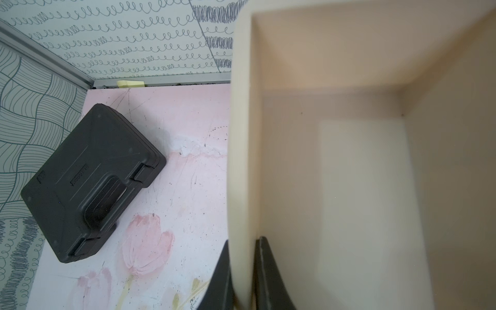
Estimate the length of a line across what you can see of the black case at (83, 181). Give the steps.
Physical size ~ 18.4 cm
Opposite edges: (52, 154), (121, 213)
Size in the image = sqrt((121 - 52)**2 + (213 - 154)**2) = 91 px
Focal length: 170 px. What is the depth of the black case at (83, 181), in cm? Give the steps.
Depth = focal length * physical size / size in the image = 170 * 18.4 / 91 = 34.4 cm
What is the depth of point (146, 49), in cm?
37.0
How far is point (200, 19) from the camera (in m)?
0.295
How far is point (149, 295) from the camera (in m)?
0.321
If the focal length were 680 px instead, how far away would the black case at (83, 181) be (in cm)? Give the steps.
Depth = focal length * physical size / size in the image = 680 * 18.4 / 91 = 137.5 cm
